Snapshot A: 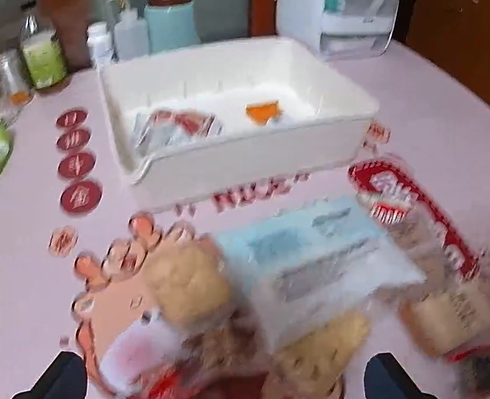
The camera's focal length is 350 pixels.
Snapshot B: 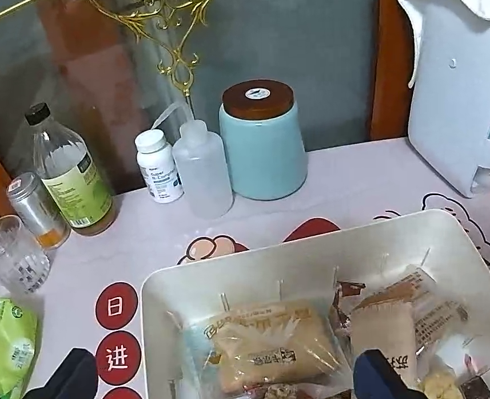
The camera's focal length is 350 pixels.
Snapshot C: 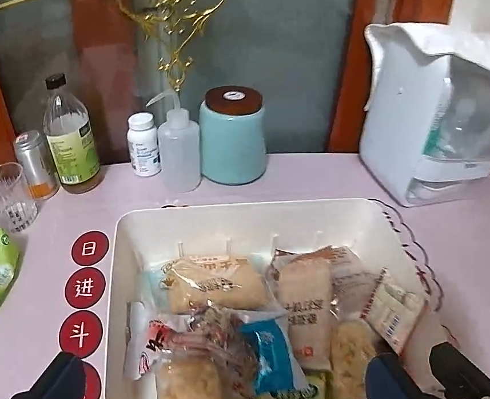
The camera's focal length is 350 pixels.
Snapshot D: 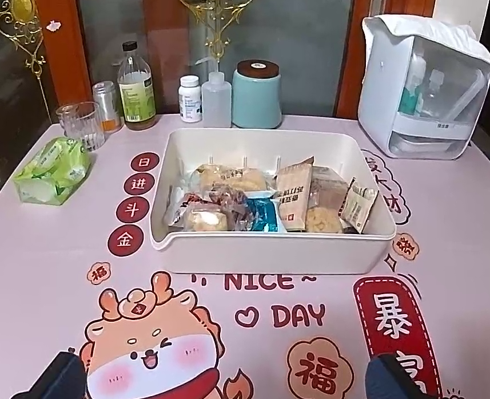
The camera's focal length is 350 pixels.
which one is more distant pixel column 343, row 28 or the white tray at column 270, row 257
pixel column 343, row 28
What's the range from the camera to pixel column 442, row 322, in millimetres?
413
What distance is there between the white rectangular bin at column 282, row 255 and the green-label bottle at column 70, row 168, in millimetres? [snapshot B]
272
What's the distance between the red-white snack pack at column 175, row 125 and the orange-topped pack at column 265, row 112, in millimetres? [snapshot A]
151
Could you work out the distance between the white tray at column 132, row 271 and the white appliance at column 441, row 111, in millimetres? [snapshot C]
486
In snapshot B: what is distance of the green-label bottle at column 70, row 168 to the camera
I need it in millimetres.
391
